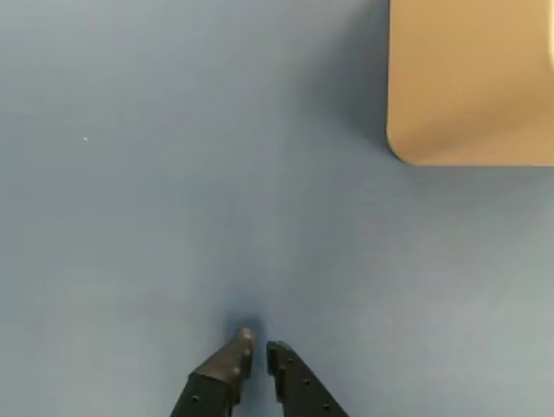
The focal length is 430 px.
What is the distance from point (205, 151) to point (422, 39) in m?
0.08

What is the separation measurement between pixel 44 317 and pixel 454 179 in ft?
0.52

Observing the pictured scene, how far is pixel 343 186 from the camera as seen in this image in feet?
0.53

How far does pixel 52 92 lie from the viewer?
0.509 feet

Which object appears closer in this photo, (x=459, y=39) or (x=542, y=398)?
(x=459, y=39)

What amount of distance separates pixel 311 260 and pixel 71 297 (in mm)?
89

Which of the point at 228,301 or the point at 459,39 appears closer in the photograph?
the point at 459,39

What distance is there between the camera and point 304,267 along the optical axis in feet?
0.52

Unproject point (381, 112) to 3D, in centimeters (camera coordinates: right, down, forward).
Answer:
(3.8, -3.4, 16.7)

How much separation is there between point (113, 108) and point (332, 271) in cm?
9.9

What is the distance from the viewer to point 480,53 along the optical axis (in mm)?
107

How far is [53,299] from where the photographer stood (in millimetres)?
149

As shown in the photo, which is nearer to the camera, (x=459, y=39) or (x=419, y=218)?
(x=459, y=39)

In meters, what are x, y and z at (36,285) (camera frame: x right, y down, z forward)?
(-0.087, 0.028, 0.148)

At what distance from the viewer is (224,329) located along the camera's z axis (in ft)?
0.51

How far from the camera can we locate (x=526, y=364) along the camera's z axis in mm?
164

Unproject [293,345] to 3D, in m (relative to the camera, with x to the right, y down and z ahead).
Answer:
(0.006, 0.051, 0.156)

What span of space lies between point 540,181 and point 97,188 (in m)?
0.16

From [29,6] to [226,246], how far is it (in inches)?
4.43

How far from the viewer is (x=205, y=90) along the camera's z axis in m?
0.16

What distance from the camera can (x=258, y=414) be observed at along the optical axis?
0.498 ft
